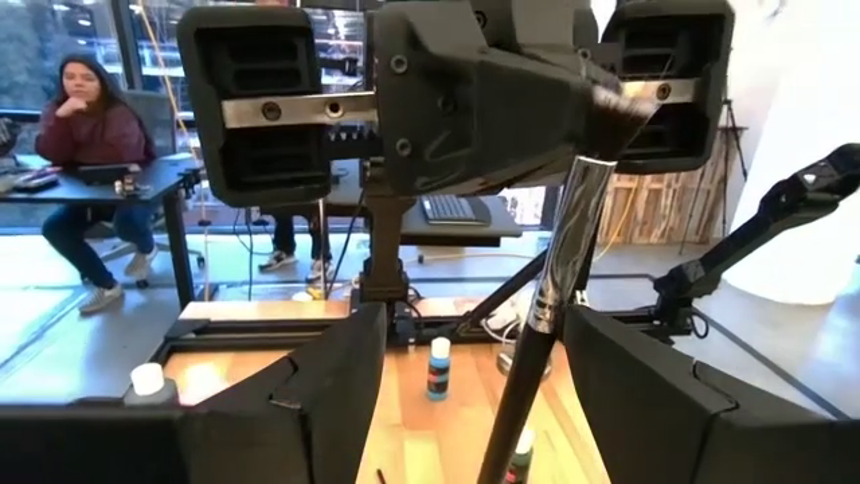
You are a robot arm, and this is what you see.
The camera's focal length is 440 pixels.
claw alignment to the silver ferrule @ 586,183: 0.025 m to the right / 0.035 m up
